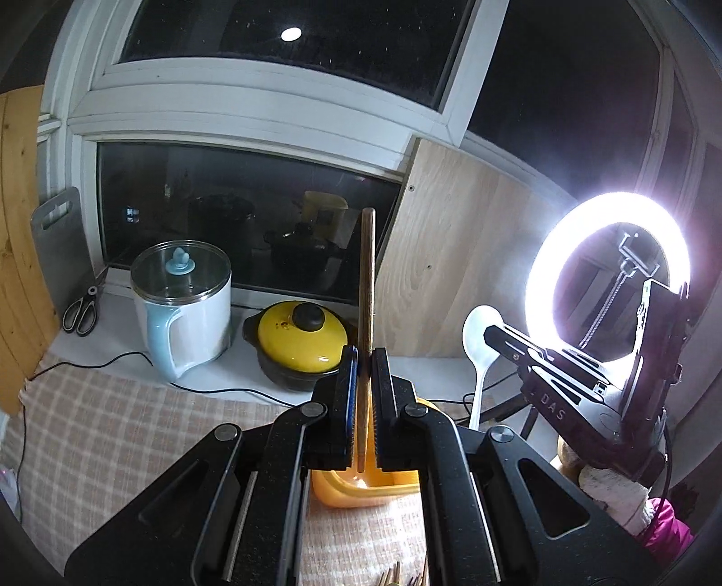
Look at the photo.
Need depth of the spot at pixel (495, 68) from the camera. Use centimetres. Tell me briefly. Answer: The estimated depth of the spot at pixel (495, 68) from the camera is 35.5 centimetres.
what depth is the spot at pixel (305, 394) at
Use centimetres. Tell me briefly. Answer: Relative to the camera, the spot at pixel (305, 394) sits at a depth of 41.5 centimetres.
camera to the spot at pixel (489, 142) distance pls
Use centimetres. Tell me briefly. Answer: Seen from the camera, the spot at pixel (489, 142) lies at a depth of 45.2 centimetres.
